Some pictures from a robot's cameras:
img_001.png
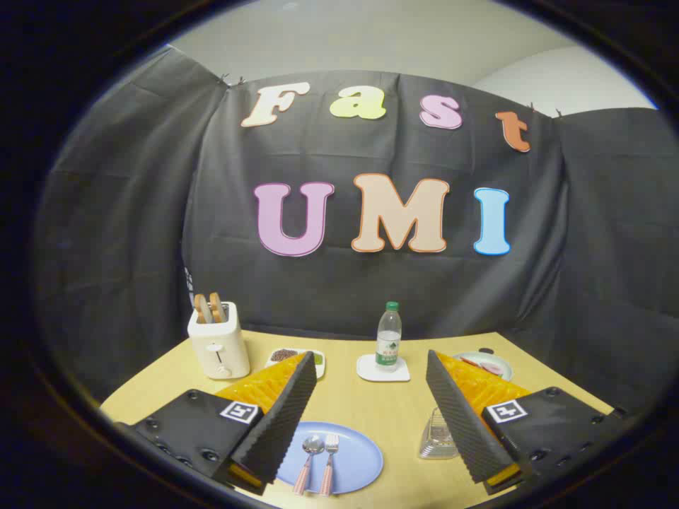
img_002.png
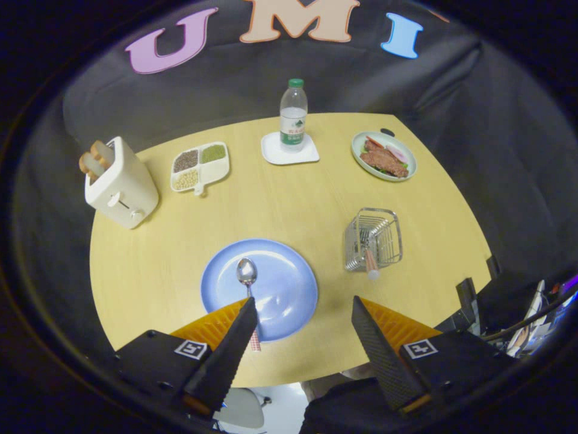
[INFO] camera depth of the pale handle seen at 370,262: 23.8 cm
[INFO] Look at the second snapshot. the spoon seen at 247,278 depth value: 32.9 cm
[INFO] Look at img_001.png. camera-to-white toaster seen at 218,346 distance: 42.4 cm
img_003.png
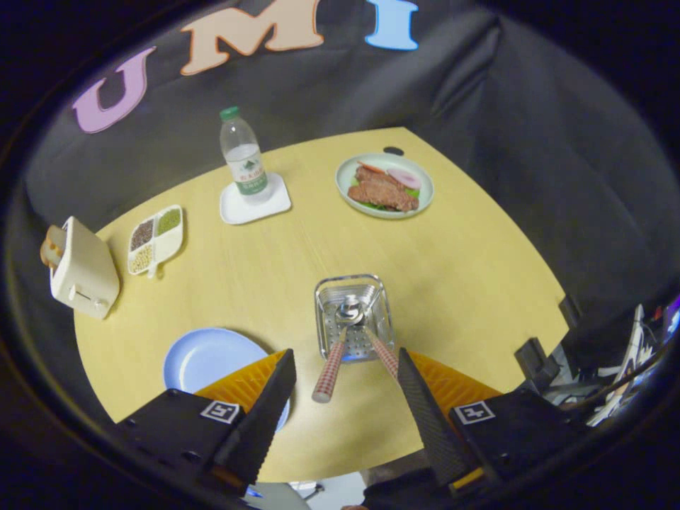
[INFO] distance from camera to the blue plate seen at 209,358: 27.2 cm
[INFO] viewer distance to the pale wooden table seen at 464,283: 35.4 cm
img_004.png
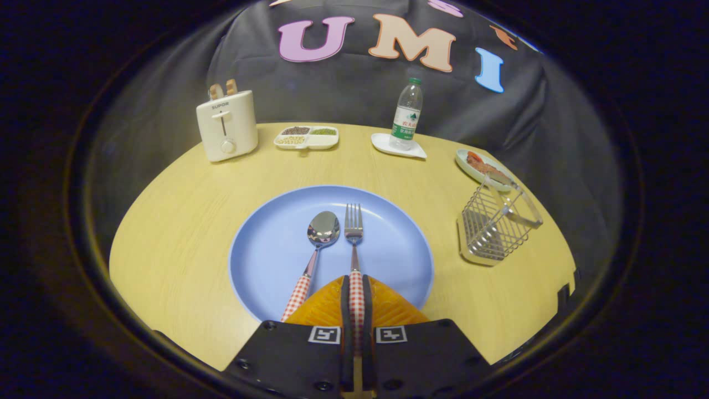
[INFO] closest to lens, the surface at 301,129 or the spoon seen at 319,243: The spoon seen at 319,243
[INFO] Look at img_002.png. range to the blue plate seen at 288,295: 31.9 cm
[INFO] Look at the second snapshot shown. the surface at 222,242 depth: 37.4 cm
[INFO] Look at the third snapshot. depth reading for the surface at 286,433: 22.3 cm
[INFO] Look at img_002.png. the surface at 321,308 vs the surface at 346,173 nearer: The surface at 321,308
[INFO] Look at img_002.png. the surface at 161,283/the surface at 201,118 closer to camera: The surface at 161,283
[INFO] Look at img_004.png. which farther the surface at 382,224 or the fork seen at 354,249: The surface at 382,224
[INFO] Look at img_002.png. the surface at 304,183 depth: 45.3 cm
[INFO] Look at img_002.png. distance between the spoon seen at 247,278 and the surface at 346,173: 36.5 cm
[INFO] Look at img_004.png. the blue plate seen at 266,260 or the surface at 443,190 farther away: The surface at 443,190
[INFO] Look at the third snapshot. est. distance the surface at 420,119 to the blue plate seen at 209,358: 94.6 cm
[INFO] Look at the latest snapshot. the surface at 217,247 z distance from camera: 16.5 cm
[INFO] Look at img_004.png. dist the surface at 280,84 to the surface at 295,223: 70.6 cm
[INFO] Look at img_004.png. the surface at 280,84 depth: 51.1 cm
